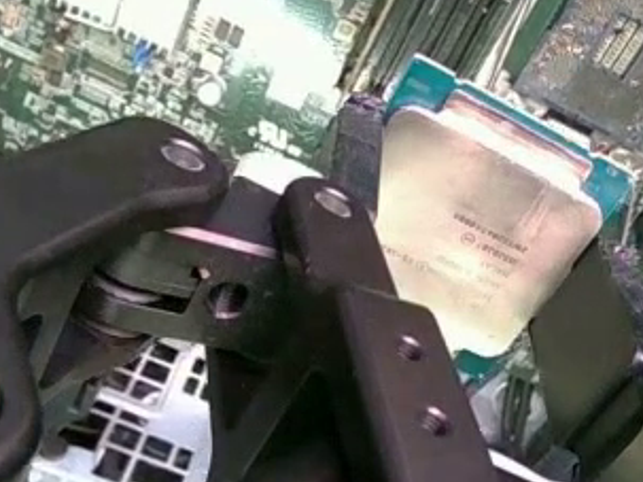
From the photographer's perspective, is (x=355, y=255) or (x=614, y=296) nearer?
(x=355, y=255)

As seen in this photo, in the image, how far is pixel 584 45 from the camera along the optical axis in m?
0.281

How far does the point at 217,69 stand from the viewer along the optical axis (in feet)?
1.003

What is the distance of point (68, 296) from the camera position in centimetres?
9.4

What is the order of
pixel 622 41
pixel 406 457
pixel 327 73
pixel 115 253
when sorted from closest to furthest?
pixel 406 457, pixel 115 253, pixel 622 41, pixel 327 73

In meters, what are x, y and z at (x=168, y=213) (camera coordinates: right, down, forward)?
(-0.017, -0.003, 0.098)

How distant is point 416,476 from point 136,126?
0.193 feet

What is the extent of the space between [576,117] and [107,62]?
0.551 ft

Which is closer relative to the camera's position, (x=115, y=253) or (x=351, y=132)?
(x=115, y=253)

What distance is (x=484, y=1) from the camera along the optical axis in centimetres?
27.9

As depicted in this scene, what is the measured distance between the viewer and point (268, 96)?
1.016 ft

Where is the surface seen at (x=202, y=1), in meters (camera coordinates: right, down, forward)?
(-0.040, -0.081, 0.295)

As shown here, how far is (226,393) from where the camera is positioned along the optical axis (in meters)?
0.107

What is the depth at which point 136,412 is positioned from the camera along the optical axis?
1.129 ft

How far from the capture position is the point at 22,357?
0.230ft

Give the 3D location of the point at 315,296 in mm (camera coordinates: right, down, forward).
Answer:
(-1, 6, 93)

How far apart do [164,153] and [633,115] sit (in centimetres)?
22.9

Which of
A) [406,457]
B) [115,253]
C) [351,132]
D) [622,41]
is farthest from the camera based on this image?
[622,41]

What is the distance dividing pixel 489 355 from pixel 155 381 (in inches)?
9.06

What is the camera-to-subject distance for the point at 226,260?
103mm

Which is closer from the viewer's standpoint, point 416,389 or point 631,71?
point 416,389

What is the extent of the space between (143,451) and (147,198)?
0.256 m
